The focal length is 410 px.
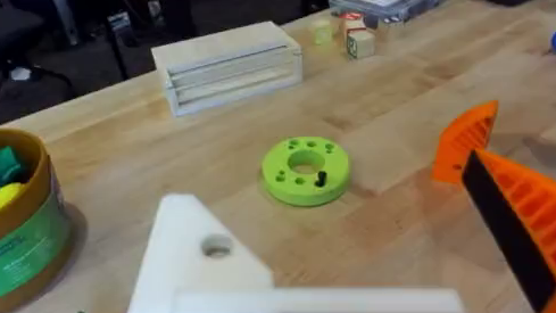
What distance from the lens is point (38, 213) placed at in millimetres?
314

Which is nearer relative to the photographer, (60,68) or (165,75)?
(165,75)

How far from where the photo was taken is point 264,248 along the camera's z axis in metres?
0.365

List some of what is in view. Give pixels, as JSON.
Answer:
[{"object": "bare white holder", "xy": [196, 266]}]

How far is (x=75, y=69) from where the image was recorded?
8.792ft

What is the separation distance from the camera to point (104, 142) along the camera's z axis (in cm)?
50.5

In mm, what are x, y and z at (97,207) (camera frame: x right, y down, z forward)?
(-184, 52, 420)

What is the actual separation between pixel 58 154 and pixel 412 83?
1.502 feet

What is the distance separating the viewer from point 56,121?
55.3cm

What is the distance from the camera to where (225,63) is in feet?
1.809

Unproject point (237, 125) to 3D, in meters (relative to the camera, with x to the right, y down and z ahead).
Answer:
(-0.051, -0.038, 0.510)

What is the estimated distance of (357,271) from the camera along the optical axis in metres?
0.340

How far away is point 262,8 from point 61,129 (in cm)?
291.8

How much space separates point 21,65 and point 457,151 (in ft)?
9.174

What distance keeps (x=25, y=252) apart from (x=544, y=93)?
578mm

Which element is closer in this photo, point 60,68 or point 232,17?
point 60,68

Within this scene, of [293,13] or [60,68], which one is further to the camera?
[293,13]

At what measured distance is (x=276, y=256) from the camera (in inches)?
14.08
